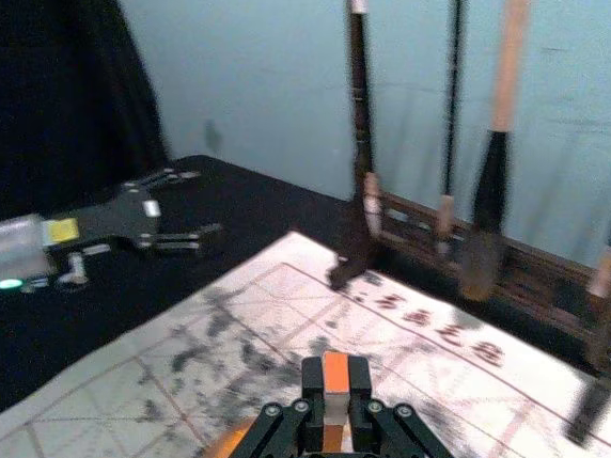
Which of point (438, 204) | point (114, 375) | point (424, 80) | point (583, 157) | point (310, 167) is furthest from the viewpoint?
point (310, 167)

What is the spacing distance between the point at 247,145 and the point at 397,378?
52.6 centimetres

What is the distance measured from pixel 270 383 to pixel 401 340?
12.5 cm

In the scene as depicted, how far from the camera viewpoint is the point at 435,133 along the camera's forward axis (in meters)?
0.472

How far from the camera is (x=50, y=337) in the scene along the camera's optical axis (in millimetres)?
453

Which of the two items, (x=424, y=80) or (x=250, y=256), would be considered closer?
(x=424, y=80)

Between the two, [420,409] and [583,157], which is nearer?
[420,409]

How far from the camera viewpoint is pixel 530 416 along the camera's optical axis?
0.303 meters

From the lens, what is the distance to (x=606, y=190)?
1.211 ft

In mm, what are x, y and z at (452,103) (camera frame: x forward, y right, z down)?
(296, 104, -89)

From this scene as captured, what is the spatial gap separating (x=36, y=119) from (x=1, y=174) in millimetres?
129

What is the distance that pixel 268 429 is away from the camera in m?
0.122

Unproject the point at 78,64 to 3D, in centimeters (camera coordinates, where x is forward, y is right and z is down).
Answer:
(85.0, -45.4, -33.0)

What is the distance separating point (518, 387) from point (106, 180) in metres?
0.928

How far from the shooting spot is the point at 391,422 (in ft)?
0.408

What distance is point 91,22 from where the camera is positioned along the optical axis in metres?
0.822

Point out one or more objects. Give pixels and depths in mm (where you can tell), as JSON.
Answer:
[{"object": "orange ink dish", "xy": [218, 454]}, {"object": "orange-ended block", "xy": [334, 373], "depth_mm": 146}]

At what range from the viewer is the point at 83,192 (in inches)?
37.31
